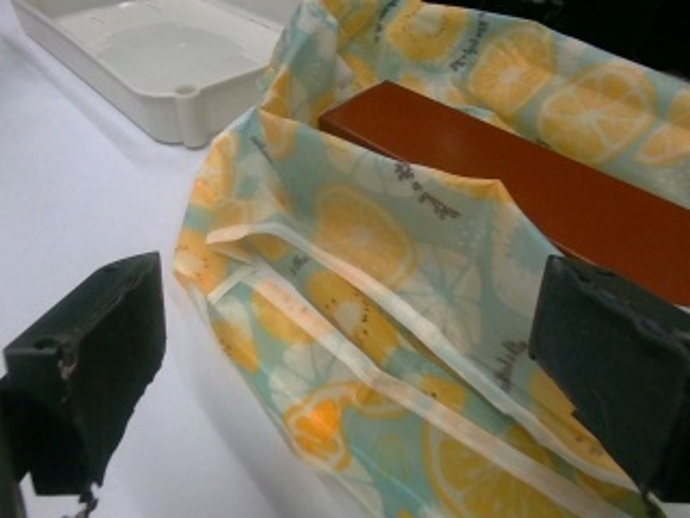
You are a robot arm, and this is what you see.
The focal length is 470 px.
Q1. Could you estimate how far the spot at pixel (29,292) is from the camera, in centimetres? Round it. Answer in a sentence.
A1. Seen from the camera, the spot at pixel (29,292) lies at a depth of 21 cm.

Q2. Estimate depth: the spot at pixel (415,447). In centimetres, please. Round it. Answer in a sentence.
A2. The estimated depth of the spot at pixel (415,447) from the camera is 15 cm.

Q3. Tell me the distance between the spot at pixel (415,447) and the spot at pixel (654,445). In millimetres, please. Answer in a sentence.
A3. The distance separating the spot at pixel (415,447) and the spot at pixel (654,445) is roughly 90 mm.

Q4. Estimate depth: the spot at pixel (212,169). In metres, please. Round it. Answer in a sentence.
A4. The distance between the lens and the spot at pixel (212,169) is 0.25 m.

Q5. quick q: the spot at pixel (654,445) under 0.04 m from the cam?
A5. no

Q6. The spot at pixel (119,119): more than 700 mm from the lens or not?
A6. no

